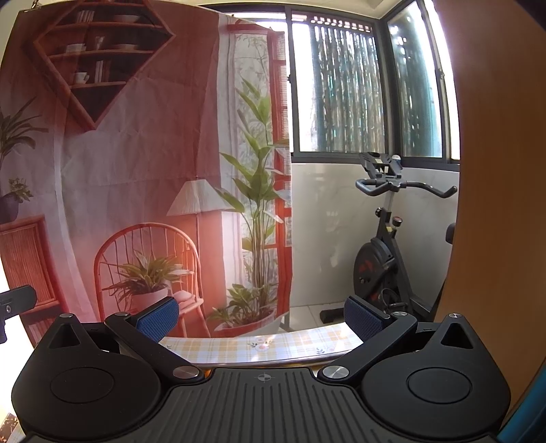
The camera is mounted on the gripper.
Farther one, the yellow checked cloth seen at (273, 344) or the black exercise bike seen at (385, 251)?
the black exercise bike
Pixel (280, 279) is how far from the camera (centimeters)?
125.0 centimeters
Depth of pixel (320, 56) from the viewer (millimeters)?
1480 millimeters
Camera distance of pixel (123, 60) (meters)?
0.604 meters
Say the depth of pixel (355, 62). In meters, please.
1.495 meters
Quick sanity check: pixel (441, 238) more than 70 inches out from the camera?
no
